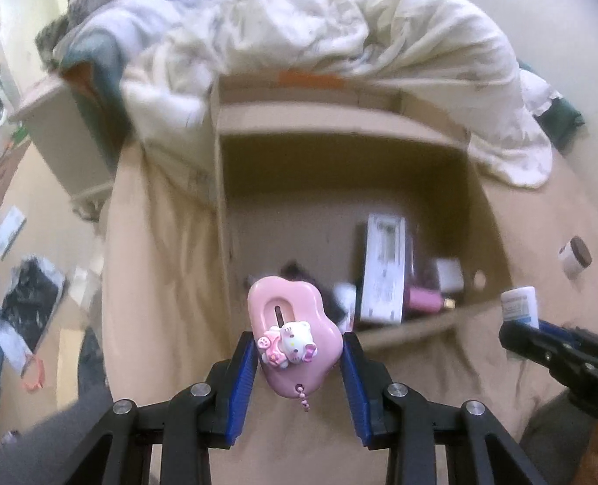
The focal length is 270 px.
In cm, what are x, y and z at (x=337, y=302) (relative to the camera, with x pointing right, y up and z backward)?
(3.7, -5.9, -25.6)

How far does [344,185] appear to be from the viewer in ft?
1.065

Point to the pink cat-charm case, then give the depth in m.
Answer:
(291, 334), 0.098 m

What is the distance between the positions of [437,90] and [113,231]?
0.579 m

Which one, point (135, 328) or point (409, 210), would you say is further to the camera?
point (409, 210)

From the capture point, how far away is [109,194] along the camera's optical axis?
78.1 cm

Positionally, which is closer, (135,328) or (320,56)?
(135,328)

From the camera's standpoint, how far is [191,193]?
1.065 ft

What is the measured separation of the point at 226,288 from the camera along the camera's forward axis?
0.548 feet

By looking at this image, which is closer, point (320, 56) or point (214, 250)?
point (214, 250)

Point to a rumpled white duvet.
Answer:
(345, 37)

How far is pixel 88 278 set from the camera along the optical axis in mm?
702

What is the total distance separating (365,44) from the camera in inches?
16.45

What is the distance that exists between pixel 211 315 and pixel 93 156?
0.746 meters

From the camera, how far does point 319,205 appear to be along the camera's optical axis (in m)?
0.317

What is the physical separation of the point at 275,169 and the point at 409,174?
171 mm

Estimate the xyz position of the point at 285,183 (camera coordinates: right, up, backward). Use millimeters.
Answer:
(-15, 67, -301)

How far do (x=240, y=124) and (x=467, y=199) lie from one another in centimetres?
26.8

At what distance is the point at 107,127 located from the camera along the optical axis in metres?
0.362
